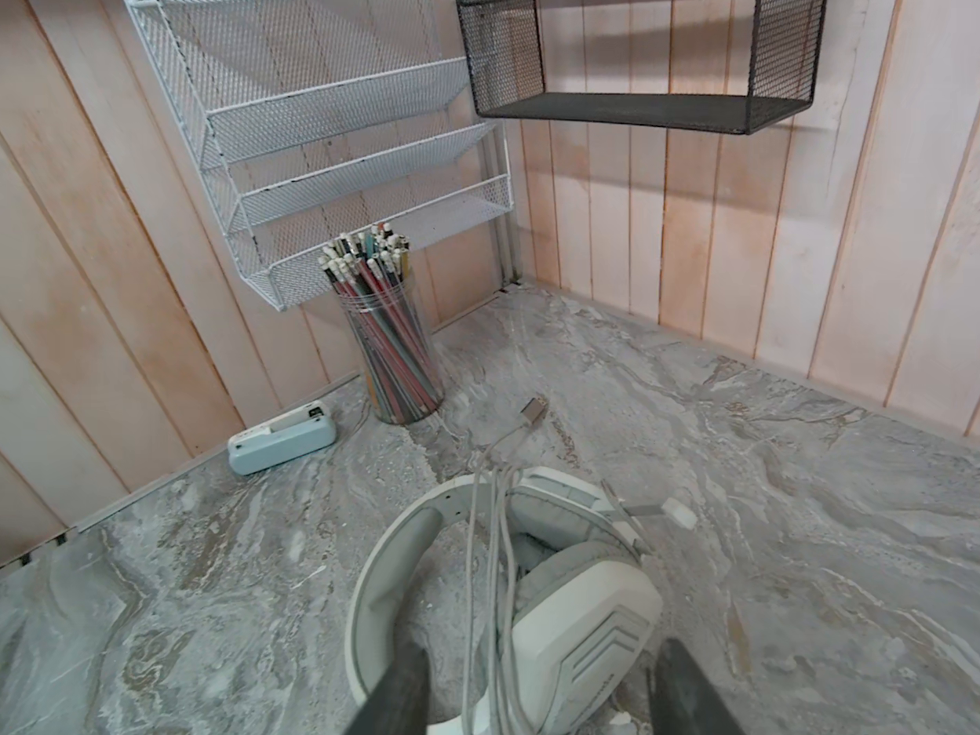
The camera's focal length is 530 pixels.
[request] If the pencil cup at (404, 383) were put where the smooth white headset at (587, 608) is and the smooth white headset at (587, 608) where the pencil cup at (404, 383) is, would the smooth white headset at (587, 608) be moving away from the camera?
[reply] Yes.
[request] Held up as a printed transparency and seen from its reverse side, which side of the smooth white headset at (587, 608) would the pencil cup at (404, 383) be on, right or left?
[reply] Right.
[request] After rotating the image a quarter turn to the right, would the smooth white headset at (587, 608) sit above or below the pencil cup at (404, 383)?
[reply] Below.
